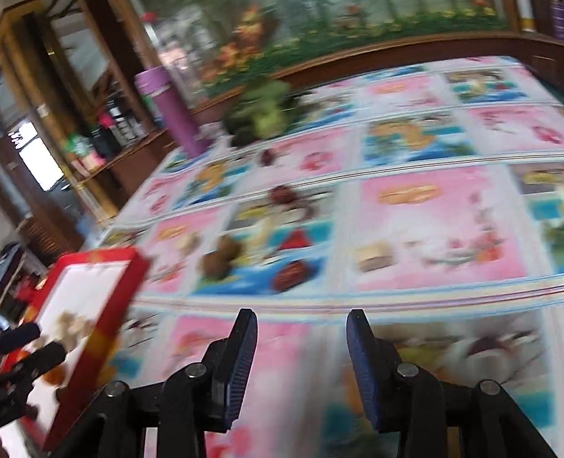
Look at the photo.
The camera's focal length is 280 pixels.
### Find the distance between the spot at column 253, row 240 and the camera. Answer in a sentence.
The spot at column 253, row 240 sits 267 millimetres from the camera.

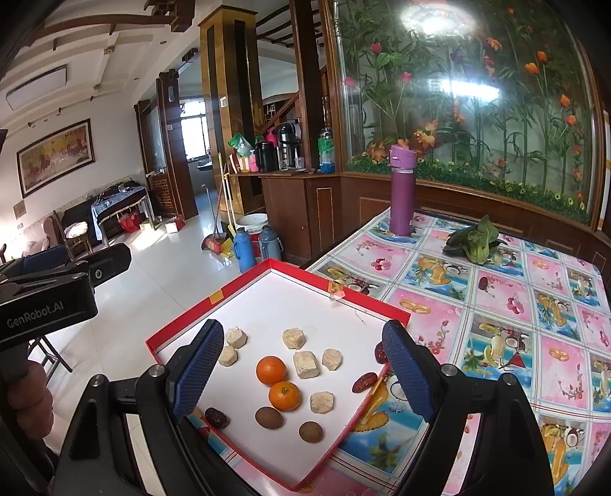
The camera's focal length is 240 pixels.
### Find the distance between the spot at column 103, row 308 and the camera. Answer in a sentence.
The spot at column 103, row 308 sits 1517 millimetres from the camera.

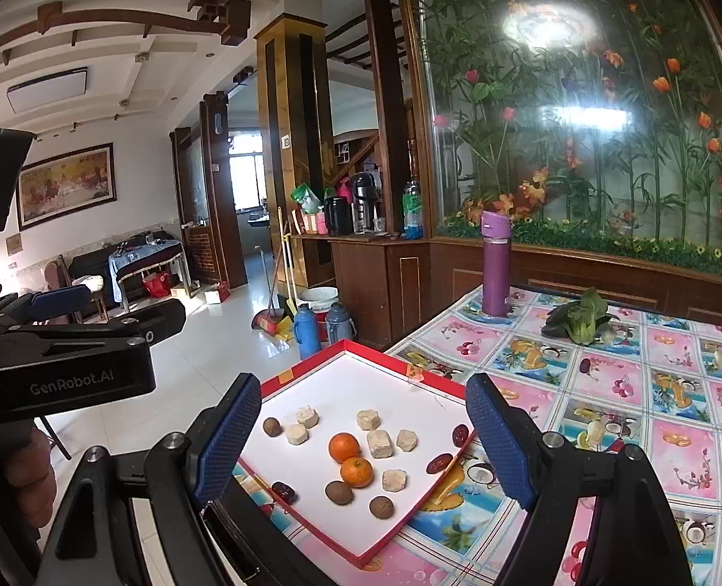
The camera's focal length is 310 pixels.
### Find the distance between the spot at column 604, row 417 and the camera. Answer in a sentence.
The spot at column 604, row 417 sits 297 millimetres from the camera.

